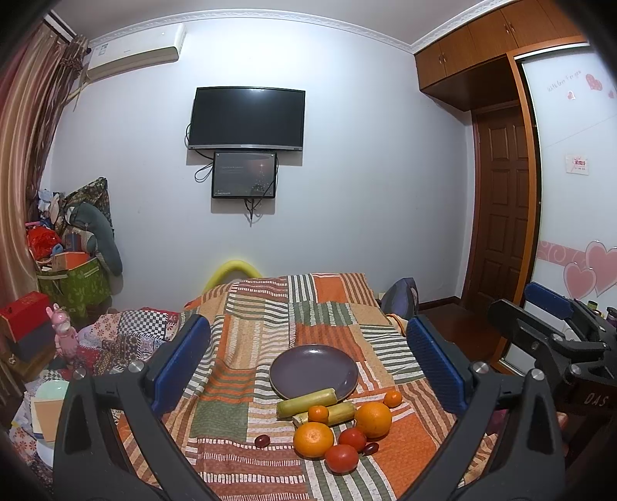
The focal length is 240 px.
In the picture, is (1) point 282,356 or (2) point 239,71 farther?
(2) point 239,71

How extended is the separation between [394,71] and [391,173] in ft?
3.15

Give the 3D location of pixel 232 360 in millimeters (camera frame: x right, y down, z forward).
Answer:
(-184, 271, 505)

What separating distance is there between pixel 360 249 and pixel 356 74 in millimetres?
1389

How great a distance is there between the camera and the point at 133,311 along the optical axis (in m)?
0.79

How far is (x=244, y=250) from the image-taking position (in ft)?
4.97

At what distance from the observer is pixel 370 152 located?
1.60 metres

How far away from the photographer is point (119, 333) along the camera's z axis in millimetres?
705

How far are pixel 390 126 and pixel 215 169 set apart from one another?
131.9 cm

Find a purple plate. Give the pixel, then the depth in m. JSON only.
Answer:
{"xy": [314, 370], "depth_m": 0.486}

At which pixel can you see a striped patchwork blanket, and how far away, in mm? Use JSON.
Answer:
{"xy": [262, 339], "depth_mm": 610}

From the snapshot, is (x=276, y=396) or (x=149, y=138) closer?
(x=276, y=396)

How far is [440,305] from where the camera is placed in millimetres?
2111

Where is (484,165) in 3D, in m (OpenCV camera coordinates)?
(1.665, -0.789, 1.701)

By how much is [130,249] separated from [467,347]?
2.57 m

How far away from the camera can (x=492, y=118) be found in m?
1.47

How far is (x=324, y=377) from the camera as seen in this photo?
465 mm

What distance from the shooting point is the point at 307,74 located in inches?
53.80

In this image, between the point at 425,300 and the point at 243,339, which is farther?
the point at 425,300

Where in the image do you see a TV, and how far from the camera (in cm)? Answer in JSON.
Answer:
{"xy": [247, 118], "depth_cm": 127.9}
